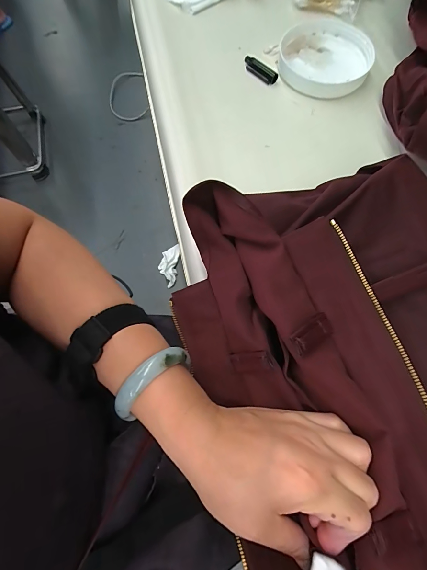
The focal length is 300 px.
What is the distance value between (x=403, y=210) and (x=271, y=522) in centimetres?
24.5

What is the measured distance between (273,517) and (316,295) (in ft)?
0.463

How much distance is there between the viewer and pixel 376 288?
0.237 m

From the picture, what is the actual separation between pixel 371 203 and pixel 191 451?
0.230 meters

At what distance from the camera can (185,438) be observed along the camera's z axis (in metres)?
0.192

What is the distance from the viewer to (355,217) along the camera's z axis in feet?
0.822

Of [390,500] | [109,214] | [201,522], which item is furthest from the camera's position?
[109,214]

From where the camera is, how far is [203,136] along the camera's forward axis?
394mm

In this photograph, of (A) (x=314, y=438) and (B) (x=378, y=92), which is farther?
(B) (x=378, y=92)

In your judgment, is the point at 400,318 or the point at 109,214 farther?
the point at 109,214

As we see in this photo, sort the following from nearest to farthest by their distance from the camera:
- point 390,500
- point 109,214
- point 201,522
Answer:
point 390,500 → point 201,522 → point 109,214

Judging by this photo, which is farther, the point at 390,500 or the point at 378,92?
the point at 378,92

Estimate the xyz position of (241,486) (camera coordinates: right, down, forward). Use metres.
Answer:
(0.016, 0.115, 0.174)

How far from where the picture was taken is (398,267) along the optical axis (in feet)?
0.820

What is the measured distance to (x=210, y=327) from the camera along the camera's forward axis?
24.5cm

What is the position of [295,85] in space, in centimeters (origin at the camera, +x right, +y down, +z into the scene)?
(9.8, -24.0, 36.6)

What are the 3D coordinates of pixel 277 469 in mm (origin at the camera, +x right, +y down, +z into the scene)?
(36, 104, 172)

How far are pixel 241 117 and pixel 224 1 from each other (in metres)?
0.204

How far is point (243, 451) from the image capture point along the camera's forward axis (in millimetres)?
182

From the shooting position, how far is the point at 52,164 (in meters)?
1.348

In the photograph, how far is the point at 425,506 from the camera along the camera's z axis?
18.3cm

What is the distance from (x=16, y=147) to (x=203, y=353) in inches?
58.17

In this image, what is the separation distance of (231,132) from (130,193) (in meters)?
0.959
